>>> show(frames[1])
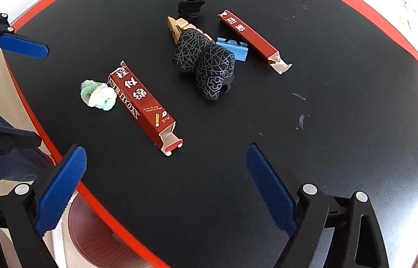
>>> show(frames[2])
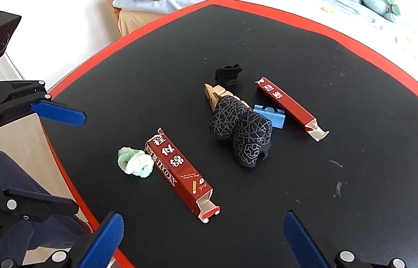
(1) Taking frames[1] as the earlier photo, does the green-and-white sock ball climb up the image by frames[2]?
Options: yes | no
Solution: no
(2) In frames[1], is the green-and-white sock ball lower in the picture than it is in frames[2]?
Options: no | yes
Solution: no
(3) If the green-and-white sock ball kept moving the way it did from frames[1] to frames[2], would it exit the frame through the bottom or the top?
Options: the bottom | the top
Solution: the bottom
